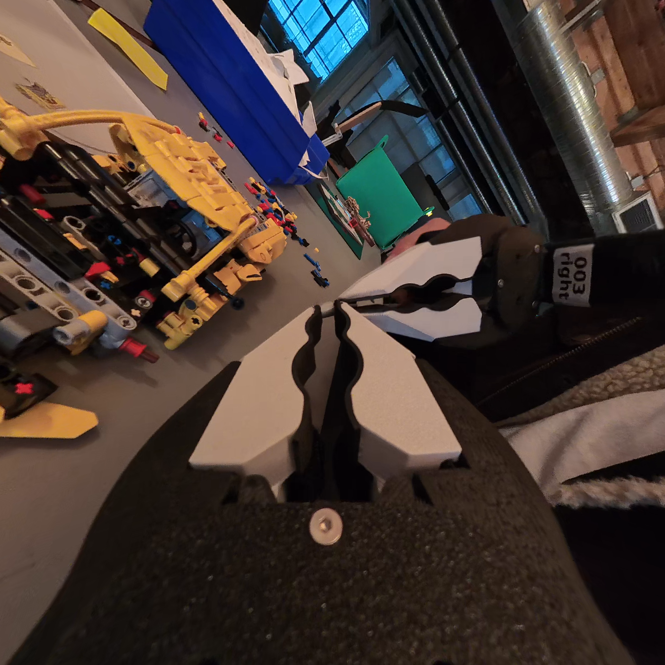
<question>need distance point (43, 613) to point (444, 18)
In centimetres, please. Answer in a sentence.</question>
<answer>In the real scene, point (43, 613) and point (444, 18) are separated by 620 centimeters, point to point.</answer>
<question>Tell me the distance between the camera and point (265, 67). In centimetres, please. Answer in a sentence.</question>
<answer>From the viewpoint of this photo, point (265, 67) is 45 centimeters away.</answer>
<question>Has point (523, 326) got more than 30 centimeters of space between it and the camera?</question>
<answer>No</answer>
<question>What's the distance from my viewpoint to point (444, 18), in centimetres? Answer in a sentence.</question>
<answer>The camera sees point (444, 18) at a depth of 396 centimeters.</answer>
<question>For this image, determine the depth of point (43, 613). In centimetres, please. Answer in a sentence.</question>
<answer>The camera depth at point (43, 613) is 8 centimeters.</answer>
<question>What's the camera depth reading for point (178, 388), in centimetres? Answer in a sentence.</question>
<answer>The depth of point (178, 388) is 15 centimeters.</answer>
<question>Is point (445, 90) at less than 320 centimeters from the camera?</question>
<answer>No</answer>
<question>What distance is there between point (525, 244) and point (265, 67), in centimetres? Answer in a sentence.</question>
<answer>Point (525, 244) and point (265, 67) sit about 51 centimeters from each other.</answer>
